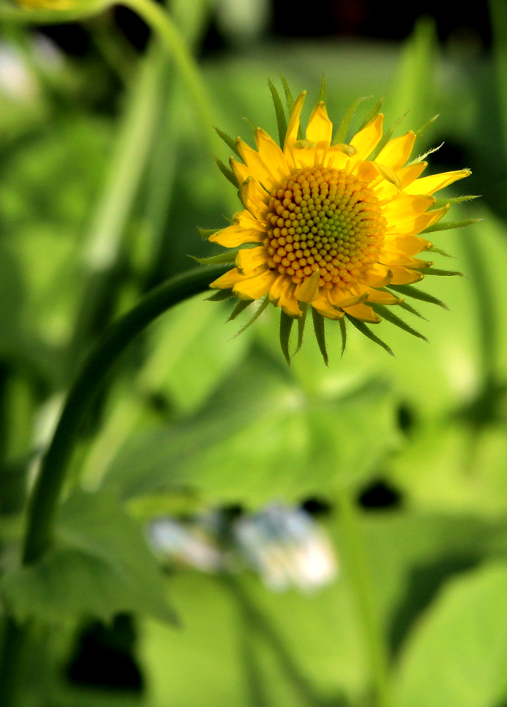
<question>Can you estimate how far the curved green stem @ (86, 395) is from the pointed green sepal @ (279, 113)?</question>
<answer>78 mm</answer>
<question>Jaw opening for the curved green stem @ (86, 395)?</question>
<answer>5 mm</answer>
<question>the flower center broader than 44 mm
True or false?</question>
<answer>false</answer>
